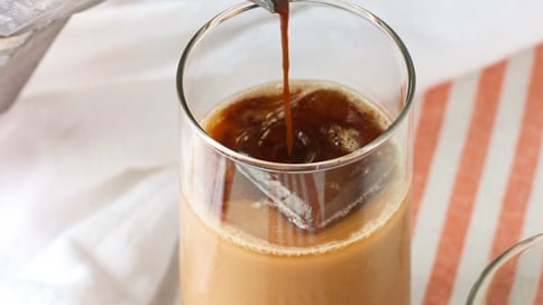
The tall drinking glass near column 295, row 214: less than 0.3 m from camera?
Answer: No
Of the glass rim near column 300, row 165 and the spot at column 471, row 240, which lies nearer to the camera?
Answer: The glass rim near column 300, row 165
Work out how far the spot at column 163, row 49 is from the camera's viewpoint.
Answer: ~0.708 m
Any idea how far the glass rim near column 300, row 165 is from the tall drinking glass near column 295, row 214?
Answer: ~0.023 m
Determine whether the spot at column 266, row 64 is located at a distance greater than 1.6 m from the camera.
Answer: No
